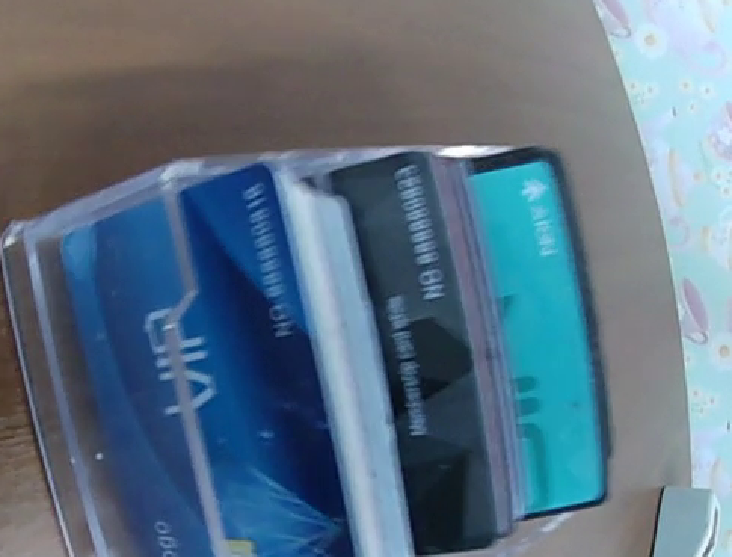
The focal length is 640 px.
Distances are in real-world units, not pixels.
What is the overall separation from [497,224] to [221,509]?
0.283 ft

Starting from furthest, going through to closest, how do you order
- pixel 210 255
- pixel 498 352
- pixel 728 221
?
pixel 728 221
pixel 498 352
pixel 210 255

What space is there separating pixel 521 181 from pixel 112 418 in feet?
0.346

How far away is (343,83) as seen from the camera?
213 mm

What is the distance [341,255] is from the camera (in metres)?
0.115

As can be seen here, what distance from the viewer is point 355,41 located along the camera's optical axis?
224 mm

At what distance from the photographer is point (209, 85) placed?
0.170 meters

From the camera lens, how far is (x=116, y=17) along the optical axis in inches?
5.94

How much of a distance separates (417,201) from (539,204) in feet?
0.126

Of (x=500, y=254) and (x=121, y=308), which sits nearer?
(x=121, y=308)

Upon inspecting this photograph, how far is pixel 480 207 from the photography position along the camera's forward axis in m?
0.145

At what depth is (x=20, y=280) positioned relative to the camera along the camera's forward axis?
12.2 centimetres

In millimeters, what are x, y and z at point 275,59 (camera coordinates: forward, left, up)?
(191, 26, 69)

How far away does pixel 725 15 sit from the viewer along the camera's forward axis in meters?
0.504

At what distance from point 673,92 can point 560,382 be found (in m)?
0.535

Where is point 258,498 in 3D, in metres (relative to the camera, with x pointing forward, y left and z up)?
(0.110, 0.019, -0.040)

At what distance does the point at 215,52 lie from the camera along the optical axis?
0.571 feet

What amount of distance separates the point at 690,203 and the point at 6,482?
2.022ft

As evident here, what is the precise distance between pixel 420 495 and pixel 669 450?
42.8 cm

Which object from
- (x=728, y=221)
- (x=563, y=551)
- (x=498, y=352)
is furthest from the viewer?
(x=728, y=221)

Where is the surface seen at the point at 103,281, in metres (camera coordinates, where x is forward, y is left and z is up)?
(0.119, 0.052, 0.000)

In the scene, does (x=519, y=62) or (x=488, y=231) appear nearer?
(x=488, y=231)

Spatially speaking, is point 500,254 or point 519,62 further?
point 519,62
